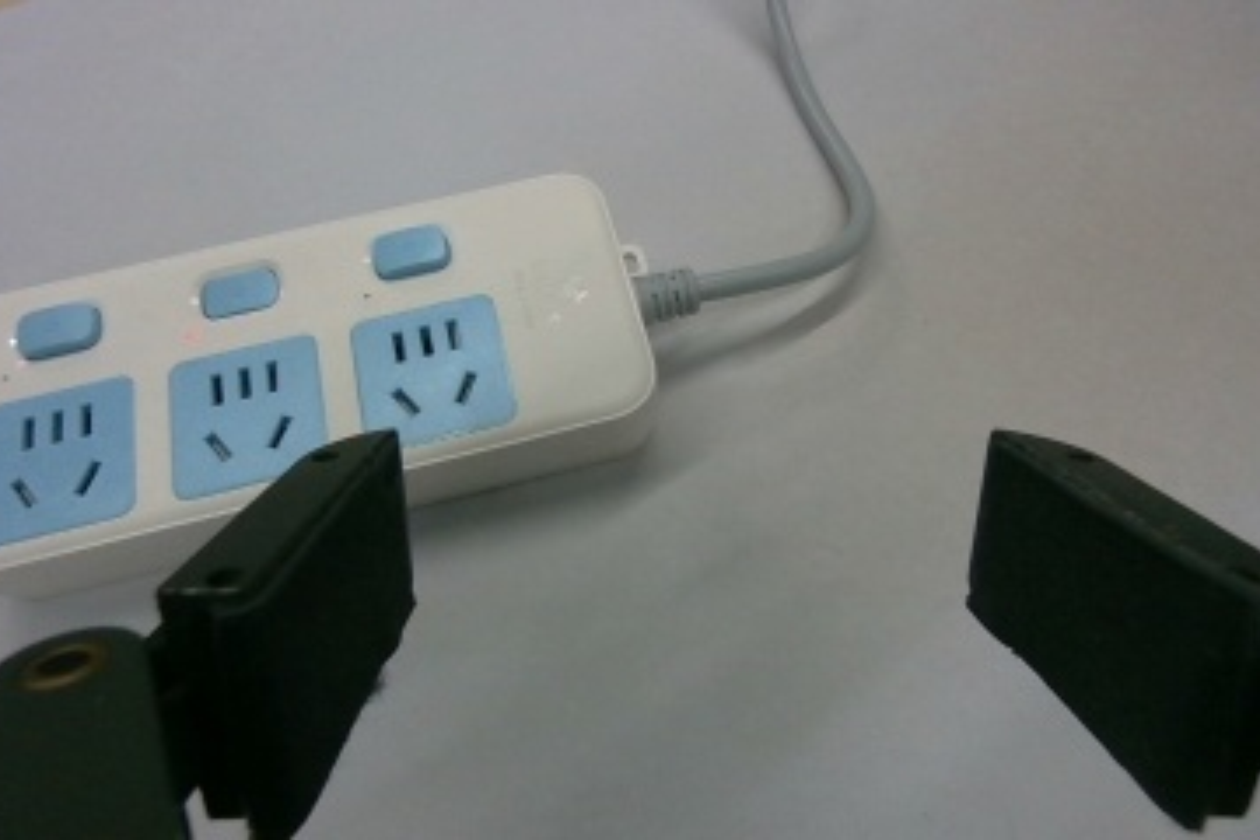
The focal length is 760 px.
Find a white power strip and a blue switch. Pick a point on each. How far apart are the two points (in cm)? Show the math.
White power strip: pixel (134, 386), depth ≈ 17.8 cm
Blue switch: pixel (57, 330), depth ≈ 18.3 cm
Offset across the image ≈ 2.6 cm
Depth offset = 18.3 - 17.8 = 0.5 cm
Total distance = sqrt(offset across the image^2 + depth offset^2) = sqrt(2.6^2 + 0.5^2) = 2.6 cm
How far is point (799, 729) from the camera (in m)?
0.163
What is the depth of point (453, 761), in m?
0.162
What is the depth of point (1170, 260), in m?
0.228
